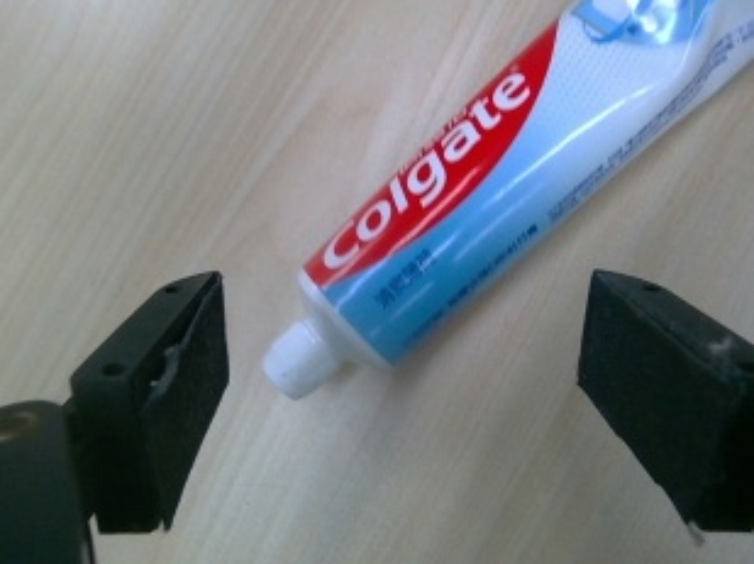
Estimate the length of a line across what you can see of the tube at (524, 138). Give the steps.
Real size: about 3.9 cm
Opposite edges: (483, 89), (579, 203)
Size in the image = sqrt((579 - 483)^2 + (203 - 89)^2) = 149 px
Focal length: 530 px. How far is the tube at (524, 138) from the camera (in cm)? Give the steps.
Depth = focal length * real size / size in the image = 530 * 3.9 / 149 = 13.9 cm
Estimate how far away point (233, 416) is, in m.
0.180
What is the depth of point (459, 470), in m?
0.162
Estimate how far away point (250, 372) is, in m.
0.180
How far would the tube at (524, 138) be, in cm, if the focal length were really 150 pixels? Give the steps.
Depth = focal length * real size / size in the image = 150 * 3.9 / 149 = 3.9 cm
